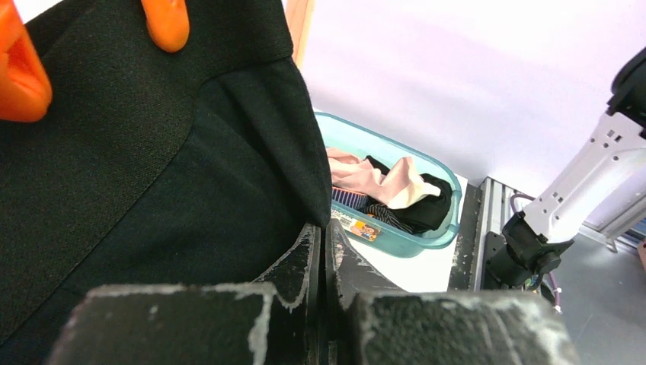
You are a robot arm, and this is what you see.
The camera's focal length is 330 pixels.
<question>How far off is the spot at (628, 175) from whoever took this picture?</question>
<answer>39.3 centimeters</answer>
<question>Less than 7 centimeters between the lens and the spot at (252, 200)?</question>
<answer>no</answer>
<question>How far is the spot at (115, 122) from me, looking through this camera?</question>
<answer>11.8 centimeters</answer>
